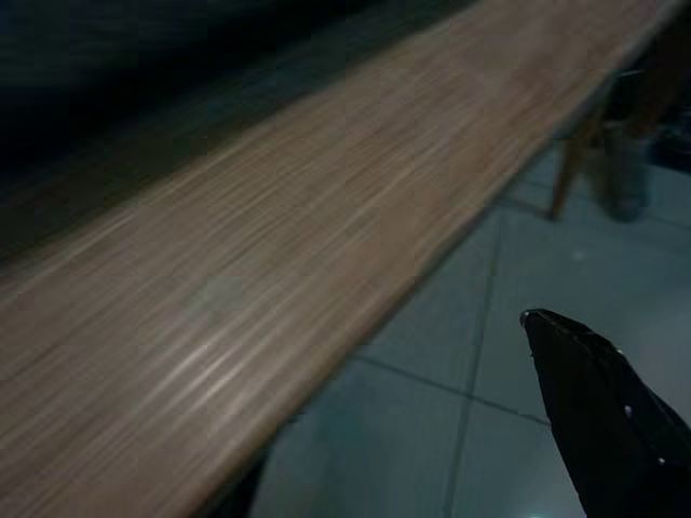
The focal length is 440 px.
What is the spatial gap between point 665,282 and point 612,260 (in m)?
0.11

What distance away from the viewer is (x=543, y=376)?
0.10 m

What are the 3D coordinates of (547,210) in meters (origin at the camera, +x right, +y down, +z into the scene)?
(0.409, -0.110, 0.912)

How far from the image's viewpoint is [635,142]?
2.935 ft

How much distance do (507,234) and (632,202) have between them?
0.27 metres

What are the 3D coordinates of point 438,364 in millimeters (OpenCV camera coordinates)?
(165, 188, 825)

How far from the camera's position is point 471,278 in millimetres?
878

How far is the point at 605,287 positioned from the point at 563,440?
0.89 m

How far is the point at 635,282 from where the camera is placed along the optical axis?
86.2cm

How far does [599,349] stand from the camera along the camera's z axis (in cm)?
8.5

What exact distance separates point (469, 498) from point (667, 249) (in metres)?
0.63

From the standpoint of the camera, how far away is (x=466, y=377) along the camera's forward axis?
2.684 feet

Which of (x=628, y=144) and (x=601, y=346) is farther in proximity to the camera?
(x=628, y=144)

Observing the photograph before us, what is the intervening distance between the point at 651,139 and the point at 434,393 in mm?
679

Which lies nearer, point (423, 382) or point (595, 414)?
point (595, 414)

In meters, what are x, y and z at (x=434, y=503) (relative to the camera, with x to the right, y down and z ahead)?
(0.135, 0.386, 0.710)

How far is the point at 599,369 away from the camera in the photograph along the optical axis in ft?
0.26

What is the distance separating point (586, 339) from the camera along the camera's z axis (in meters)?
0.09

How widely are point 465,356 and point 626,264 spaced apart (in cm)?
37.6

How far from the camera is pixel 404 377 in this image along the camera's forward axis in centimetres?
81.0
